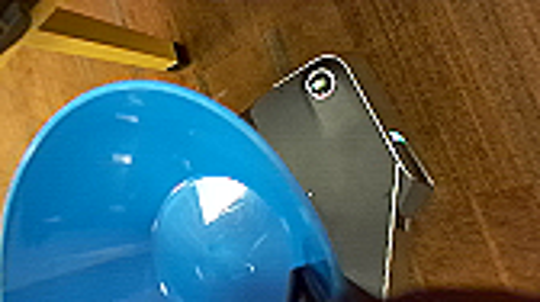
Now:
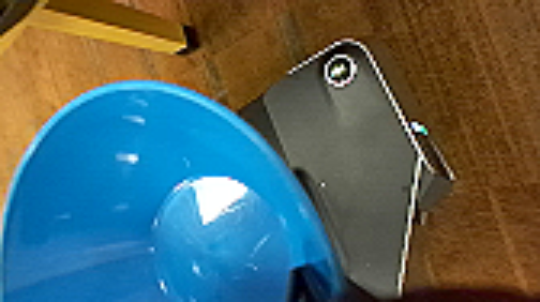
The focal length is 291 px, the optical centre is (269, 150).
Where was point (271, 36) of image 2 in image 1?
[259, 53]
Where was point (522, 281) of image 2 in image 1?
[506, 284]
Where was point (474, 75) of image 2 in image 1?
[450, 86]
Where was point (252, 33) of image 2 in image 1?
[240, 50]
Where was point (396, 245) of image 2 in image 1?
[381, 251]
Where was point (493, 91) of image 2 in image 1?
[468, 100]
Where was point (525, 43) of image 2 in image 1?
[495, 55]
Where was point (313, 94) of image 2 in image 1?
[297, 107]
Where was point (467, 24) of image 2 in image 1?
[441, 38]
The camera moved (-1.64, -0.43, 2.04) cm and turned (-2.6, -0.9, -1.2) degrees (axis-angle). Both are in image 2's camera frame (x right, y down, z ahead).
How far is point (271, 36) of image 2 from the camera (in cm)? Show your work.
Match in image 1: (259, 53)
Lens distortion: small
Without the rotation = (259, 53) rotated by (2.6, 0.9, 1.2) degrees = (266, 38)
Shift in x = 266 - 271 = -5 px, too small to triangulate
Estimated depth ≈ 88.1 cm
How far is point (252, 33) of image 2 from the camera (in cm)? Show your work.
Match in image 1: (240, 50)
Lens distortion: small
Without the rotation = (240, 50) rotated by (2.6, 0.9, 1.2) degrees = (246, 35)
Shift in x = 246 - 252 = -6 px, too small to triangulate
Estimated depth ≈ 91.1 cm
